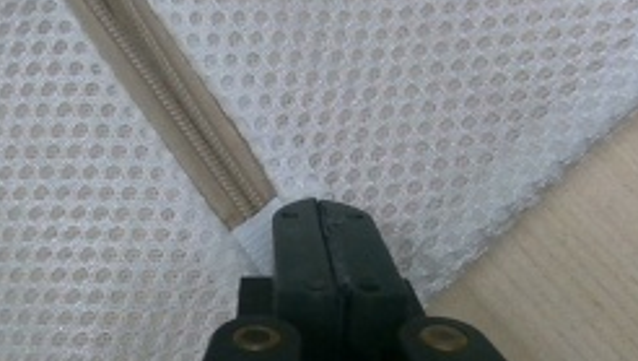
1. i need the depth for point <185, 188>
a. 440 millimetres
b. 98 millimetres
c. 208 millimetres
b.
2. Which is further off, point <587, 201> or point <3, 341>?
a. point <3, 341>
b. point <587, 201>
b.
3. Please compute the straight-line distance between point <3, 341> and point <14, 268>.
a. 61 millimetres
b. 13 millimetres
c. 131 millimetres
d. 28 millimetres
b.
4. Let me know the depth of point <317, 164>.
a. 98 millimetres
b. 365 millimetres
c. 189 millimetres
a.
5. What's the straight distance from point <302, 198> over to point <47, 211>?
a. 10 millimetres
b. 95 millimetres
c. 21 millimetres
d. 45 millimetres
d.
